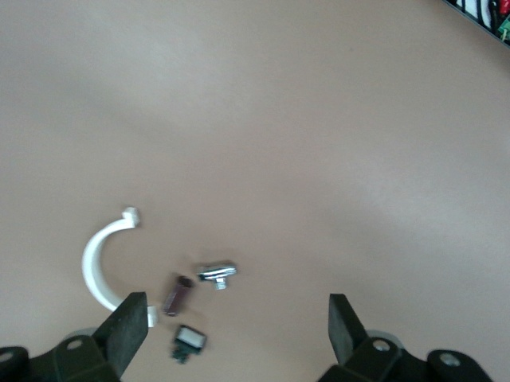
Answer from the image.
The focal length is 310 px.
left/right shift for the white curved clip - Left by 25 centimeters
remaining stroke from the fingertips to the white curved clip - 33 centimeters
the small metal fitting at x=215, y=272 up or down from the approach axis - Down
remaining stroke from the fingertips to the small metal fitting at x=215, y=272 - 32 centimeters
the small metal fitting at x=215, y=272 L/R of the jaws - Left
